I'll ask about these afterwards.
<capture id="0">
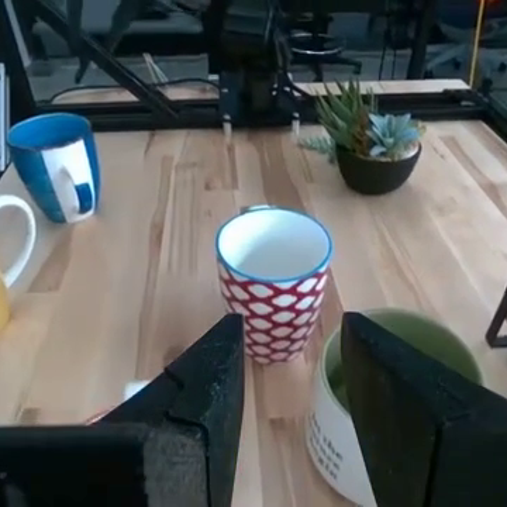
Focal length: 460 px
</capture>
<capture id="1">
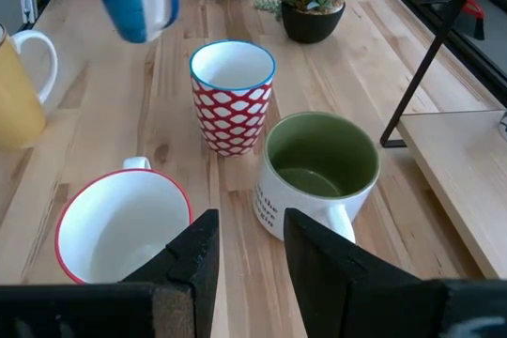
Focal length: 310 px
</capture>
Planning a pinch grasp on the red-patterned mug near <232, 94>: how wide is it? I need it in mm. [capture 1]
74
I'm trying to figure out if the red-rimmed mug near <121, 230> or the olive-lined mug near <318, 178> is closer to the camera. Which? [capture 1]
red-rimmed mug
